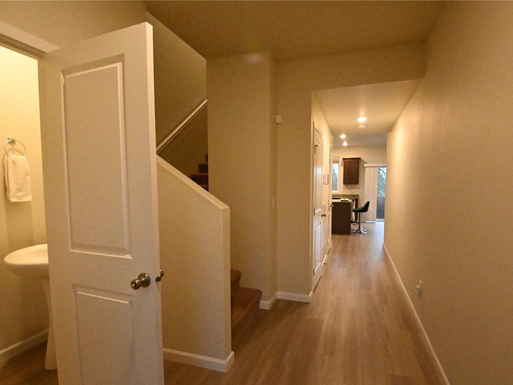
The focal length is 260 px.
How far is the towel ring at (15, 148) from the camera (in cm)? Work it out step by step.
Opposite edges: (3, 147), (25, 147)
Physical size ≈ 16.9 cm
Size in the image = 25 - 3 = 22 px
Depth = focal length * physical size / size in the image = 260 * 16.9 / 22 = 199.7 cm
